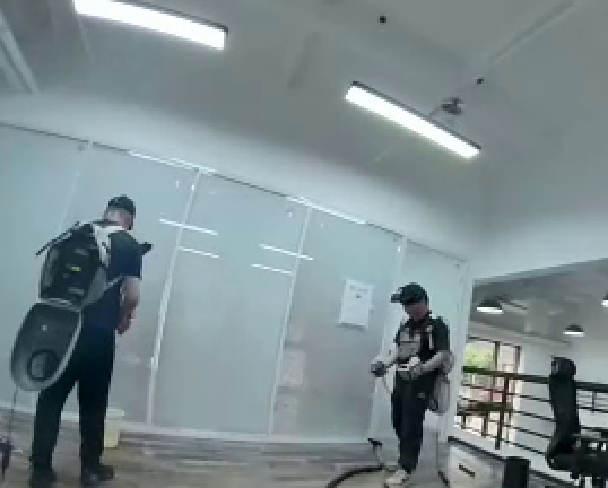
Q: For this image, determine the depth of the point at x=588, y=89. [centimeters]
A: about 252.6 cm
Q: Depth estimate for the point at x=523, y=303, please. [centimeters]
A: about 445.2 cm
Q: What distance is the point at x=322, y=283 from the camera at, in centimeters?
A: about 372.5 cm
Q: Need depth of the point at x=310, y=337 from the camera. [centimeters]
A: about 358.1 cm
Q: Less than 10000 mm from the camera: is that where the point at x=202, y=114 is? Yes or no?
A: yes
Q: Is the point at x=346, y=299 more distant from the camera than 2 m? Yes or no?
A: yes
